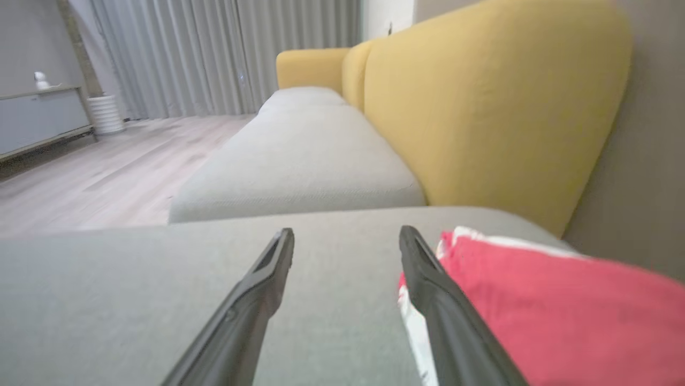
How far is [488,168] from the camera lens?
491 mm

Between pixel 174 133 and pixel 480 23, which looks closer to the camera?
pixel 480 23

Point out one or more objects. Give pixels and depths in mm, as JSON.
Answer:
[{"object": "garment", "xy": [540, 305], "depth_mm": 154}]

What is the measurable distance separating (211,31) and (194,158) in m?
2.042

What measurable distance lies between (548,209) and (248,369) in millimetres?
660

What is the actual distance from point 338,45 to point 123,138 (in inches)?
97.89

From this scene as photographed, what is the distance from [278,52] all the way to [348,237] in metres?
3.441

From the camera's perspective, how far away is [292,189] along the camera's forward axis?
54.1 centimetres

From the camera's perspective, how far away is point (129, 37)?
2868 mm

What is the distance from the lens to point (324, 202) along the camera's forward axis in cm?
53.4

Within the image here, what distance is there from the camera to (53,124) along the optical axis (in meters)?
1.930

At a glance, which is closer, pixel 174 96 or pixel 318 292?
pixel 318 292

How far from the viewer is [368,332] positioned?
210 millimetres

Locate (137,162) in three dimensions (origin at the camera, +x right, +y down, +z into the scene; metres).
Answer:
(-1.430, -0.366, 1.802)

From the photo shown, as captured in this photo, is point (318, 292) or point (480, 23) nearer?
point (318, 292)

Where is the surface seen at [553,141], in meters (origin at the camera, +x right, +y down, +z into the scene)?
(0.382, -0.134, 0.469)

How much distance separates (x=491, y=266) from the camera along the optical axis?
181mm

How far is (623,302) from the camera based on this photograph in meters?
0.146
